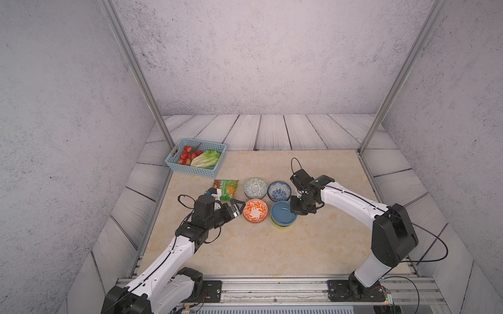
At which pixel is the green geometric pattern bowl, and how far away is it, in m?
(255, 188), 1.020 m
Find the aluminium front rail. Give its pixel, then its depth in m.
(275, 292), 0.757 m
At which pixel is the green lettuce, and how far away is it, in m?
(209, 159), 1.108 m
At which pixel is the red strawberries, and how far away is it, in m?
(189, 153), 1.167 m
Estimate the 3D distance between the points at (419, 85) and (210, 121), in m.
0.99
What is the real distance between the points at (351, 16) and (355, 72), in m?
0.23
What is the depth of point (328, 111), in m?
1.07
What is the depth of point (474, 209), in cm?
62.2
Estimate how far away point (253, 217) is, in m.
0.92
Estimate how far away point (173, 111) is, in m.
1.06
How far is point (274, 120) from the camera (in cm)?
110.9
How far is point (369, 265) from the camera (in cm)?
57.1
